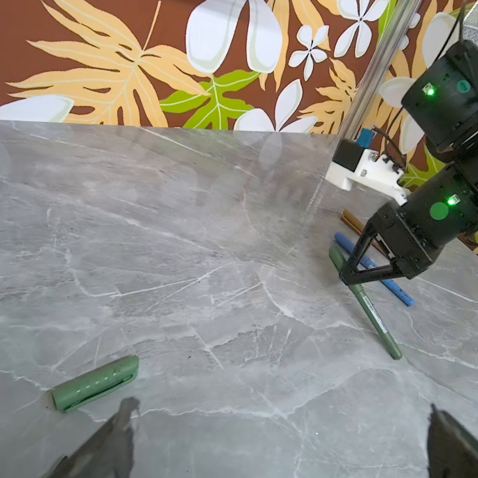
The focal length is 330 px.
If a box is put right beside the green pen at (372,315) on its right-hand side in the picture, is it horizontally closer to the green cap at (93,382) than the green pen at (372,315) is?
no
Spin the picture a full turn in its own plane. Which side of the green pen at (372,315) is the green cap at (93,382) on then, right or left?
left
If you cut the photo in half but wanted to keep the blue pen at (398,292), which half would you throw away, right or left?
left
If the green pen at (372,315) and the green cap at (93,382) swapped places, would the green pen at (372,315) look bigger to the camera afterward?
yes
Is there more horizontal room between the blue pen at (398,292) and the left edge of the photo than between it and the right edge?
yes
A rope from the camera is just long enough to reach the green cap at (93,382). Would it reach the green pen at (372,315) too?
no
